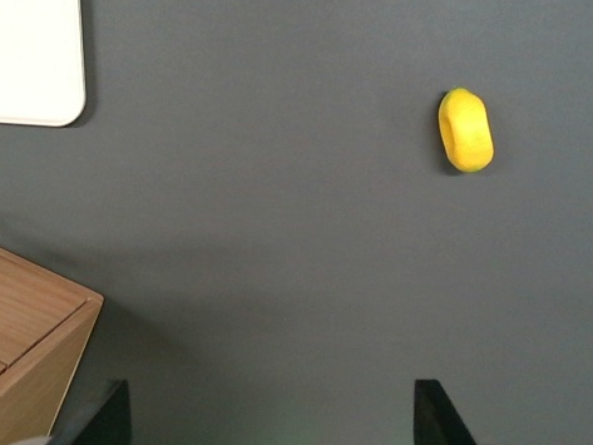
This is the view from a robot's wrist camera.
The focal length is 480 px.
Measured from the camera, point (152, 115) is 52.2 cm away.
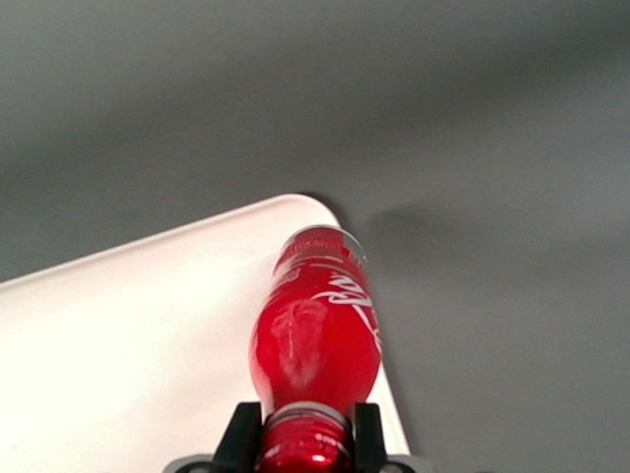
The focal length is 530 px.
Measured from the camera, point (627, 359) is 37.5 cm away.
